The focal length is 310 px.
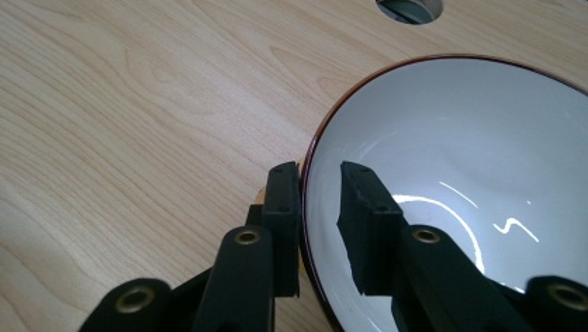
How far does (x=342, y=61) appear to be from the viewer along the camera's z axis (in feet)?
0.647

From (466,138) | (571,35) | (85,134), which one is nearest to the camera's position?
(466,138)

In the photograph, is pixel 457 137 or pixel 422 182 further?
pixel 422 182

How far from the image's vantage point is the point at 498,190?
13.3cm

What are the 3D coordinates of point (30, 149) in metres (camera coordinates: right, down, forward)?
(-0.142, -0.009, 0.164)

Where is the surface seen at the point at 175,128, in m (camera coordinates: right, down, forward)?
(-0.067, -0.021, 0.172)

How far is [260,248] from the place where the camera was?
6.4cm

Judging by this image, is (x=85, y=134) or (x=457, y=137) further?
(x=85, y=134)

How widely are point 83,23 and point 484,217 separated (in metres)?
0.266

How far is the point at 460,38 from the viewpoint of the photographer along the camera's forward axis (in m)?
0.210

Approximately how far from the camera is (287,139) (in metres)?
0.172

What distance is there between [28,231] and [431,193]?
0.639 feet

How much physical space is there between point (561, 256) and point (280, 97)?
0.149m

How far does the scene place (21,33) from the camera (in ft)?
0.647

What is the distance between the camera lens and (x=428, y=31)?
8.33 inches

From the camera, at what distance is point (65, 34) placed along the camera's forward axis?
0.198 metres

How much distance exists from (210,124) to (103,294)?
0.319ft
